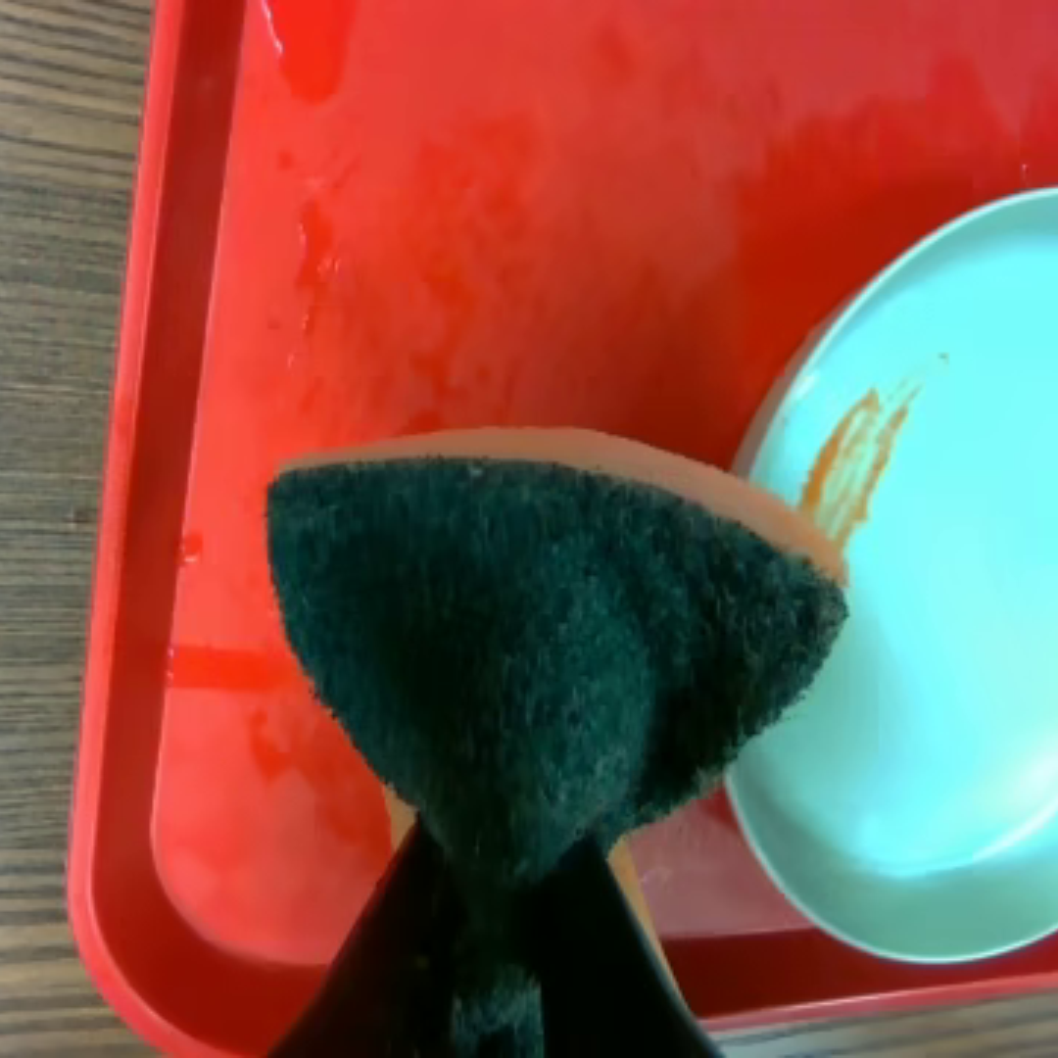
Taking the plate at (1027, 424) as the fixed target, in which direction, right or left, must the red tray at (518, 210) travel within the frame? Format: JSON -> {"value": "right"}
The dark green sponge narrower than 2 cm? Format: JSON -> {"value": false}
Does the red tray at (518, 210) have to move farther from or closer to the camera to get to the dark green sponge? Format: JSON -> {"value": "closer"}
With respect to the plate at (1027, 424), is the dark green sponge on the right or the left as seen in the photo? Format: JSON -> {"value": "left"}
quick one: in the image, would the red tray at (518, 210) go down or up to get to the dark green sponge? Format: JSON -> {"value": "down"}
The plate at (1027, 424) is fixed. To meet it, should the dark green sponge go farther from the camera or closer to the camera? Reply with one of those two words. Format: JSON -> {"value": "farther"}
On the screen, to get to the dark green sponge, which vertical direction does the plate at (1027, 424) need to take? Format: JSON -> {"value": "down"}
